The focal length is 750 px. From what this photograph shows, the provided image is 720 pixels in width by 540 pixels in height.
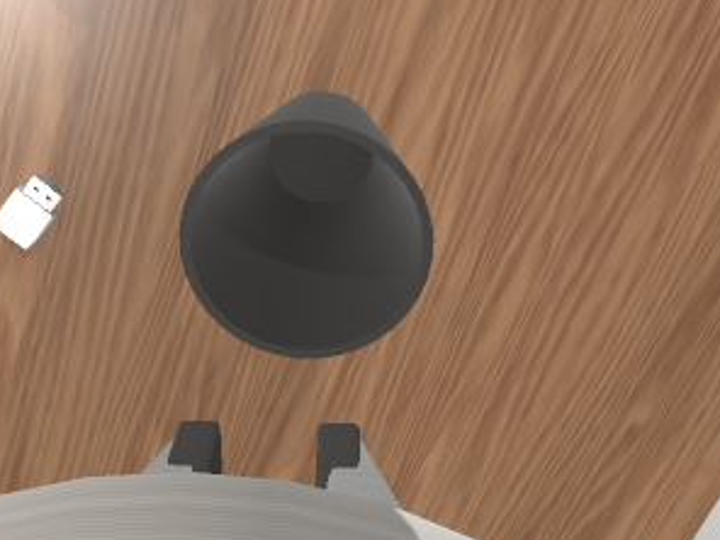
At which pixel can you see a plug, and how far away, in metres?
[30, 212], 0.302 metres

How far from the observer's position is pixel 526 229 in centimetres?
31.5

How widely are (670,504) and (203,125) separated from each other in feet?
0.92

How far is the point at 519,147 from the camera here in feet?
0.99

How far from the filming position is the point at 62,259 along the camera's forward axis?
0.32 m

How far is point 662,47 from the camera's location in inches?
11.30

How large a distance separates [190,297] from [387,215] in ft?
0.38

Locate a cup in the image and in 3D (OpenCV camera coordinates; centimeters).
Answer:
(307, 232), at (-2.0, -1.5, 27.9)

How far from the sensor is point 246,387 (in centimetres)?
34.4

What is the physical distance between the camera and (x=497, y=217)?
1.027 ft

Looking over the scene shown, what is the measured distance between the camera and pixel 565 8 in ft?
0.92

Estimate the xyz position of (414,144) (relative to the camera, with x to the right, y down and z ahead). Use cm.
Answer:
(2.2, -5.1, 30.1)

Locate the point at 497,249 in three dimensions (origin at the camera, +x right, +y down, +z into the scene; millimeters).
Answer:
(58, -9, 319)

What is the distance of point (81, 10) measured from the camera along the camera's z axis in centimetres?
27.9
